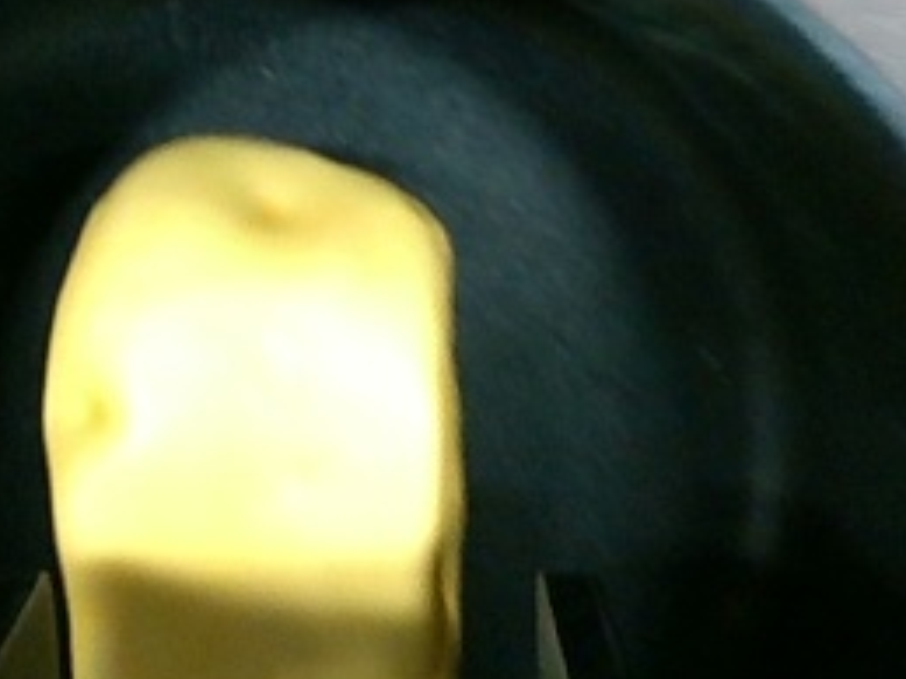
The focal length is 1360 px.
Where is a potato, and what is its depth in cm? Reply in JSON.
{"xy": [253, 470], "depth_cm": 16.7}
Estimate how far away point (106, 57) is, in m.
0.214
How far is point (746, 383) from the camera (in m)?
0.213
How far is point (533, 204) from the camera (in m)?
0.213
